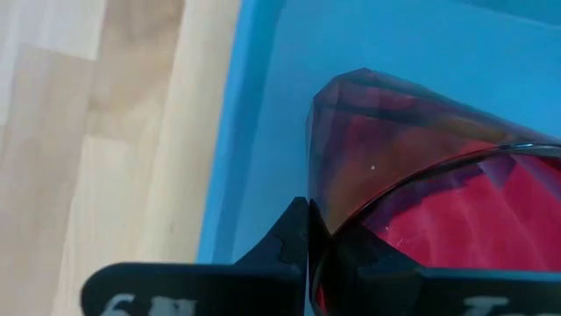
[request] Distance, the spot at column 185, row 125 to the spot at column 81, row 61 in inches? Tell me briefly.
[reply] Close to 3.0 inches.
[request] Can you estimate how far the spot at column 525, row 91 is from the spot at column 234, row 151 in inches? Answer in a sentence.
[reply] They're about 8.3 inches apart.
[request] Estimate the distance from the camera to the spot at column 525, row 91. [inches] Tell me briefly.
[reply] Roughly 8.0 inches.
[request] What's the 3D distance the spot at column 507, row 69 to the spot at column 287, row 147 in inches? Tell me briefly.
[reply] approx 6.6 inches
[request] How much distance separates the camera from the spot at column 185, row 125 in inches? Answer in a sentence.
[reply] The camera is 7.5 inches from the spot at column 185, row 125.
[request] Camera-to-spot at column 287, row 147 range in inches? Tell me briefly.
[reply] Looks like 7.6 inches.
